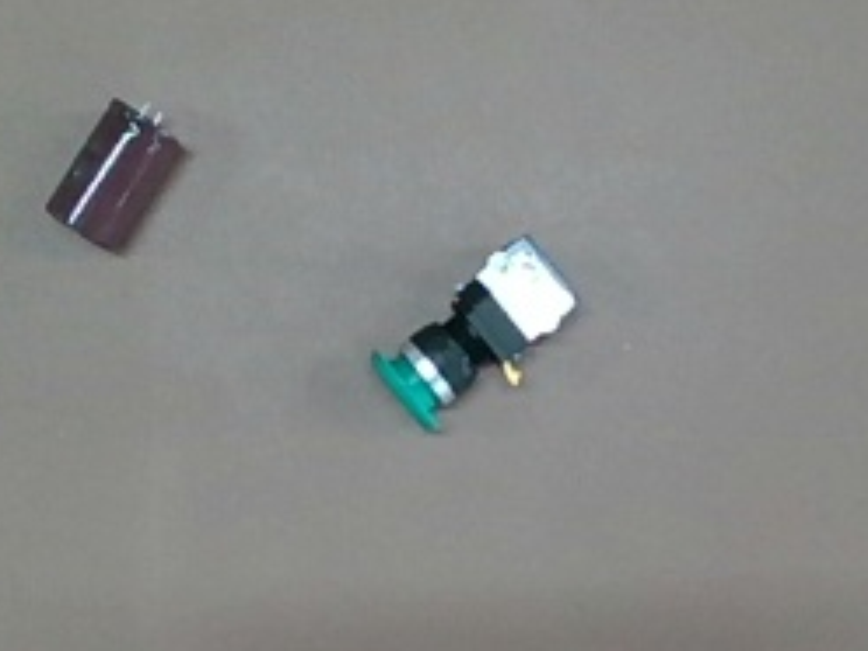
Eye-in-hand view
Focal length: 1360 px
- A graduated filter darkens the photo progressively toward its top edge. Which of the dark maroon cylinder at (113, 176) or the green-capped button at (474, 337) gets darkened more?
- The dark maroon cylinder.
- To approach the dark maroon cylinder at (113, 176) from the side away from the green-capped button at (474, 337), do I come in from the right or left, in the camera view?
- Left.
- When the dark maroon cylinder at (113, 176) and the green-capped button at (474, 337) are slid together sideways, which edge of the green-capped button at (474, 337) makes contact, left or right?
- Left.
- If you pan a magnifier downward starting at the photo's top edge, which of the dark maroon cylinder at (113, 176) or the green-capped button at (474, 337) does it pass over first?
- The dark maroon cylinder.
